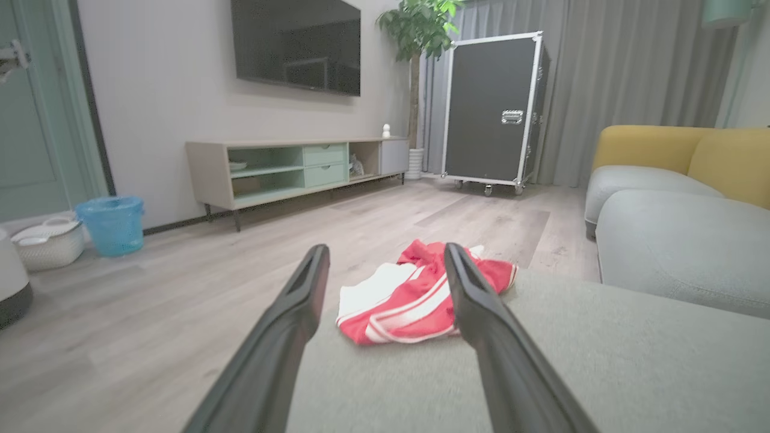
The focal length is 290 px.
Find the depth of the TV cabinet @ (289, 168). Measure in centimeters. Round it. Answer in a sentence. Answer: In camera coordinates, the TV cabinet @ (289, 168) has a depth of 192 cm.
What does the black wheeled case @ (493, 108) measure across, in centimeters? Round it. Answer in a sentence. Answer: The width across the black wheeled case @ (493, 108) works out to 70 cm.
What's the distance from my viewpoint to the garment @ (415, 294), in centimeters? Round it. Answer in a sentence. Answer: Seen from the camera, the garment @ (415, 294) lies at a depth of 37 cm.
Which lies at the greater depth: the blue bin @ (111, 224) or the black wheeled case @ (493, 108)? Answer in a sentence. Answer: Of the blue bin @ (111, 224) and the black wheeled case @ (493, 108), the one sitting further away is the black wheeled case.
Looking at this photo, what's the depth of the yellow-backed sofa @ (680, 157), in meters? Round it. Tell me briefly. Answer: The yellow-backed sofa @ (680, 157) is at a depth of 2.07 m.
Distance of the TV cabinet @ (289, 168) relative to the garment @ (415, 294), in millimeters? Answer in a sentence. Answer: The straight-line distance between the garment @ (415, 294) and the TV cabinet @ (289, 168) is 1747 mm.
